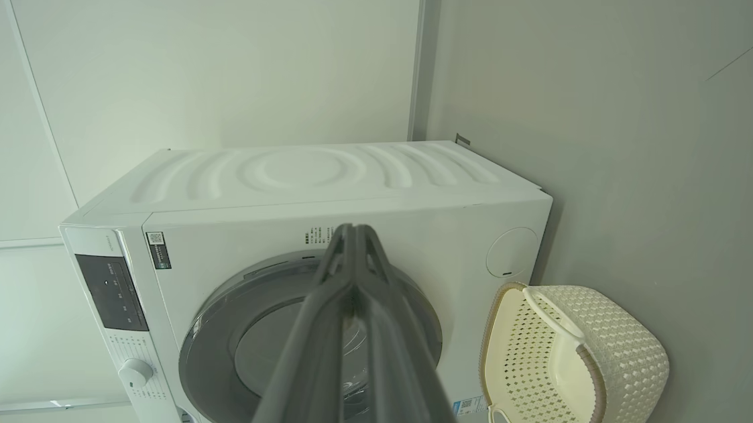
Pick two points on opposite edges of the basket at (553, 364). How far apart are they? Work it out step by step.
True size ~ 29.1 cm
Endpoints: (481, 364), (668, 364)
Apparent size = 668 - 481 = 187 px
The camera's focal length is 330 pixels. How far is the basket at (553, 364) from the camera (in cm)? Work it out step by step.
Distance from the camera = focal length * true size / apparent size = 330 * 29.1 / 187 = 51.4 cm
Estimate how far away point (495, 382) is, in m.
0.639
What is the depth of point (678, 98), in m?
0.379
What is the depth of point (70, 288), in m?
1.194
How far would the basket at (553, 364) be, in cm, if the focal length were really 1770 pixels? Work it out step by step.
Distance from the camera = focal length * true size / apparent size = 1770 * 29.1 / 187 = 275.4 cm
